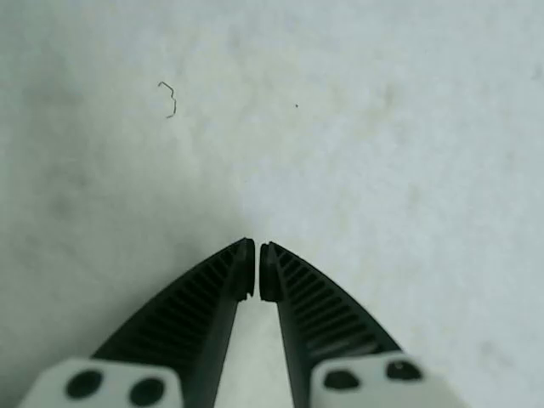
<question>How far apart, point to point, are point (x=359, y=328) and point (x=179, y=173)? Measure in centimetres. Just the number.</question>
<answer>8.3</answer>
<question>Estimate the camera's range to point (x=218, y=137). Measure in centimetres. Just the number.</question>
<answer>14.3</answer>
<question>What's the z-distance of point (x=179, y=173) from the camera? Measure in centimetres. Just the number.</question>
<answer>14.1</answer>
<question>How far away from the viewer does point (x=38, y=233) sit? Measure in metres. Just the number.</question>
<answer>0.134</answer>
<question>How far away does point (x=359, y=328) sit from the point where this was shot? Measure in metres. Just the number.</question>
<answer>0.093</answer>
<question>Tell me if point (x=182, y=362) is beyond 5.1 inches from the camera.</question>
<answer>nope</answer>
